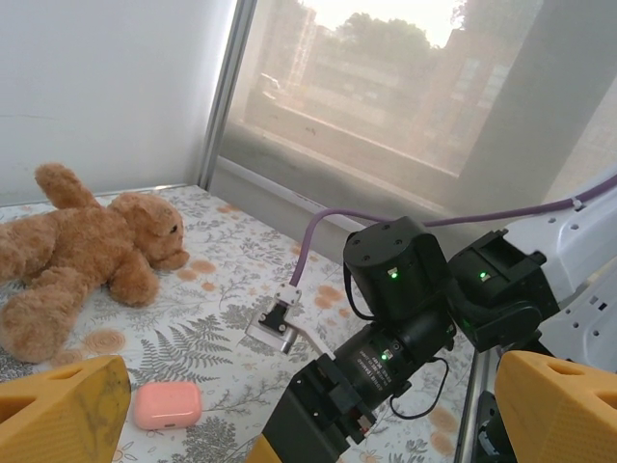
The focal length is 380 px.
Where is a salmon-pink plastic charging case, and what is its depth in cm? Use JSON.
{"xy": [166, 405], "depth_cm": 34.0}
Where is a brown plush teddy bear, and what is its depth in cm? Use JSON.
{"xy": [67, 251], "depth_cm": 42.6}
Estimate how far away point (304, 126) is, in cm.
89.6
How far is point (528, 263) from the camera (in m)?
0.299
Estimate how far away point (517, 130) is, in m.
0.700
